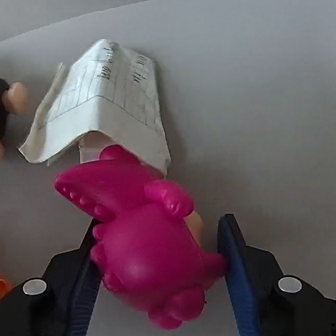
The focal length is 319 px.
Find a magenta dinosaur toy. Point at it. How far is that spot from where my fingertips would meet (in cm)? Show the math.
Where the fingertips would meet: at (165, 234), depth ≈ 12.9 cm
Magenta dinosaur toy: at (146, 244), depth ≈ 8.8 cm
Forward = object depth - fingertip depth = 8.8 - 12.9 = -4.1 cm
Right of the fingertips ≈ -0.6 cm
Down from the fingertips ≈ -0.9 cm
Straight-line distance = √(forward² + right² + down²) = √((-4.1)² + (-0.6)² + (-0.9)²) = 4.2 cm
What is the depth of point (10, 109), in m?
0.131
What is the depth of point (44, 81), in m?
0.173
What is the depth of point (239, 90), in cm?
16.7
